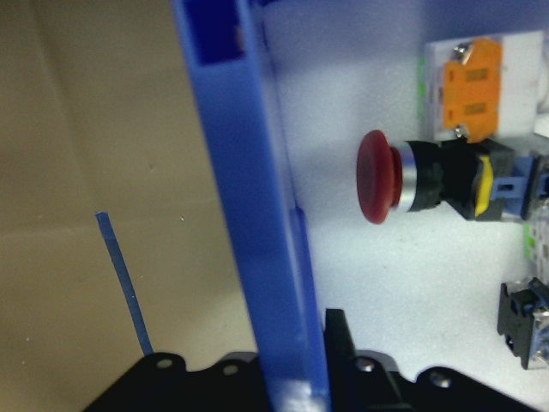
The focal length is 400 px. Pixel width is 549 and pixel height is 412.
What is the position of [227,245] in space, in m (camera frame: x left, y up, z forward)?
(0.040, -0.030, 0.313)

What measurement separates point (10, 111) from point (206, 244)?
0.166 metres

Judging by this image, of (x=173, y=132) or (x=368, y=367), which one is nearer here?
(x=368, y=367)

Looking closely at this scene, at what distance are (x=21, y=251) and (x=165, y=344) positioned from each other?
14.3cm

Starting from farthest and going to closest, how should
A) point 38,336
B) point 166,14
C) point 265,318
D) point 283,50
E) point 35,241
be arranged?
point 38,336 > point 35,241 > point 166,14 > point 283,50 > point 265,318

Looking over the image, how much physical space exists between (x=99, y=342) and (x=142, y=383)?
292 millimetres

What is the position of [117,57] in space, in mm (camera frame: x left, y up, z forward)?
(105, 98, 260)

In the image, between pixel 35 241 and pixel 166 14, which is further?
pixel 35 241

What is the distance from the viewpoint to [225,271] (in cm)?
32.3

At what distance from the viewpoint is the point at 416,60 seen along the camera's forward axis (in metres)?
0.202

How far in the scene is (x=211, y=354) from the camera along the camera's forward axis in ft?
1.173

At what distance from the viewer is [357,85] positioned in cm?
20.8

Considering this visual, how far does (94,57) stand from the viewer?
260 millimetres

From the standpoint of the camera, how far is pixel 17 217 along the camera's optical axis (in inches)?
12.17

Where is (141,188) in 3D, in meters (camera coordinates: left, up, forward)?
(0.102, 0.013, 0.296)

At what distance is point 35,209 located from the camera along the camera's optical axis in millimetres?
306

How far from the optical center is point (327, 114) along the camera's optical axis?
0.707ft

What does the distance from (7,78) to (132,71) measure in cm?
8.6

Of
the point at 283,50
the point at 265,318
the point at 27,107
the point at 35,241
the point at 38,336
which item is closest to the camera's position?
the point at 265,318

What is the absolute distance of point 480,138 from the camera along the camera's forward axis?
186 millimetres

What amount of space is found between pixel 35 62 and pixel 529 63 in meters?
0.288

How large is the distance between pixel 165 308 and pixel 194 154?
0.460ft

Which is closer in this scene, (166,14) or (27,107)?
(166,14)
